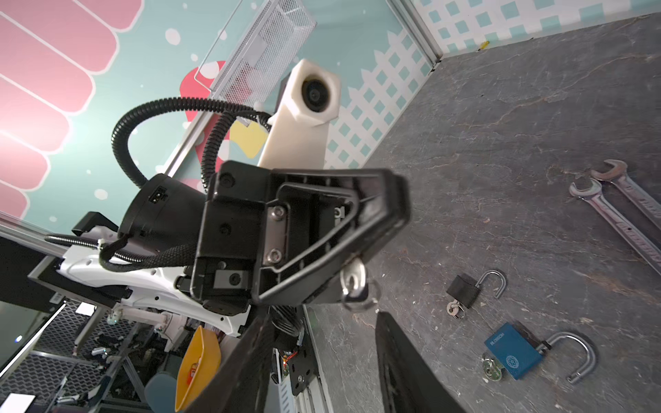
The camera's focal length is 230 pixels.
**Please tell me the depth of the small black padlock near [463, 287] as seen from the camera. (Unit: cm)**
30.9 cm

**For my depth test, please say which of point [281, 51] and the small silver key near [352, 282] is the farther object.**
Point [281, 51]

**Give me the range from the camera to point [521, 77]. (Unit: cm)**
41.7 cm

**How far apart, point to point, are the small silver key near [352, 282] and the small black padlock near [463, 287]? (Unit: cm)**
28.8 cm

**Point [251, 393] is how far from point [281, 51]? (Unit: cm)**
53.0 cm

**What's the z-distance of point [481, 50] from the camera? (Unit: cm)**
54.1 cm

